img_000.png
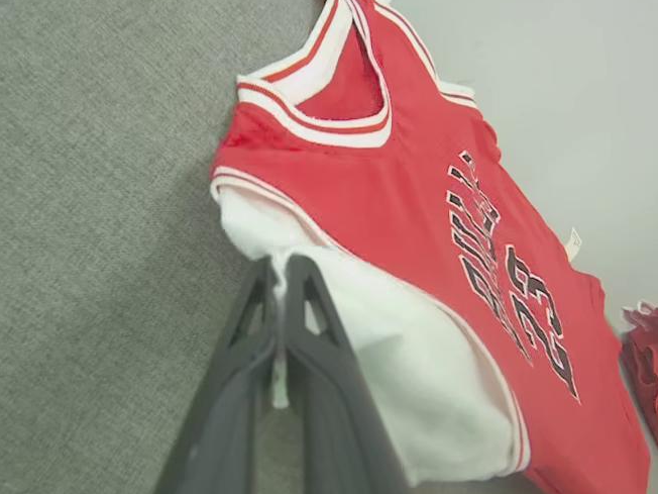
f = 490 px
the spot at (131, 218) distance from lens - 157mm
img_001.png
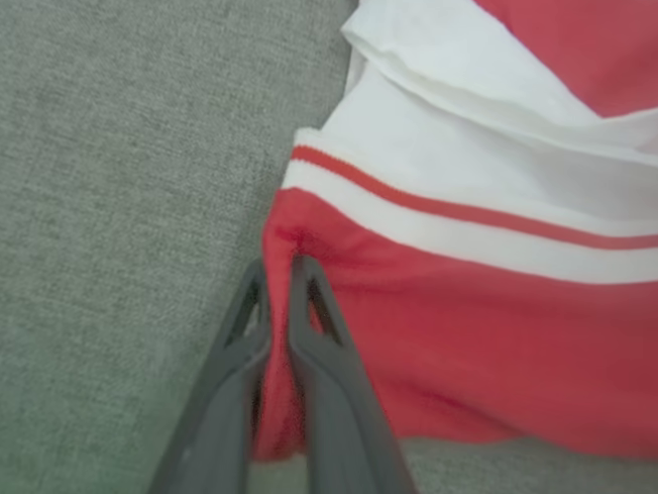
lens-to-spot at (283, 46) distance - 147mm
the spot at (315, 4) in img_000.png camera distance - 310mm
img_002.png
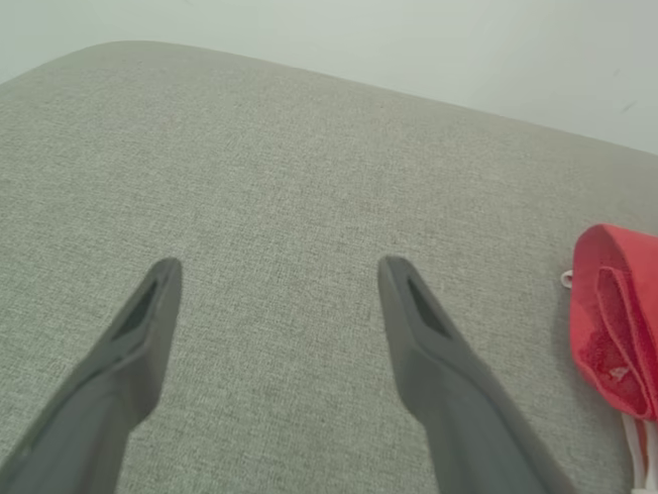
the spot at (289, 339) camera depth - 211mm
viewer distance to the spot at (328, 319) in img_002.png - 222mm
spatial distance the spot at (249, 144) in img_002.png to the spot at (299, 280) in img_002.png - 127mm
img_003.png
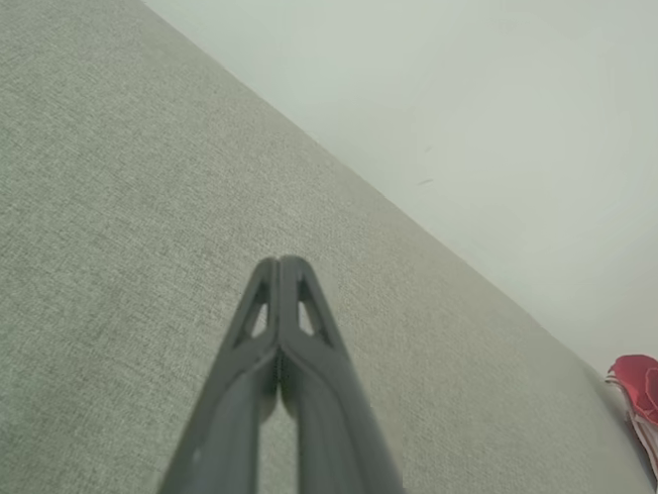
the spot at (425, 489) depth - 252mm
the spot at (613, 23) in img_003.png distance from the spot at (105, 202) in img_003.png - 622mm
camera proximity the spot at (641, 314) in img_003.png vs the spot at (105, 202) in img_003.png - The spot at (105, 202) in img_003.png
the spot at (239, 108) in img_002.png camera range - 367mm
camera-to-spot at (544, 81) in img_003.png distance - 633mm
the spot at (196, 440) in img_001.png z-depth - 64mm
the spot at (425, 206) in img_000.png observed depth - 282mm
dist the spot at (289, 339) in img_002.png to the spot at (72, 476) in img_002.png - 152mm
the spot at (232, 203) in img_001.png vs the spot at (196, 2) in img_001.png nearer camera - The spot at (232, 203) in img_001.png
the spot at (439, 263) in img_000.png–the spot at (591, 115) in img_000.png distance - 552mm
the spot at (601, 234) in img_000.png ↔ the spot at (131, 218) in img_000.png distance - 814mm
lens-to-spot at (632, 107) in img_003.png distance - 653mm
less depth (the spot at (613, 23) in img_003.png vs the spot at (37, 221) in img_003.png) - The spot at (37, 221) in img_003.png
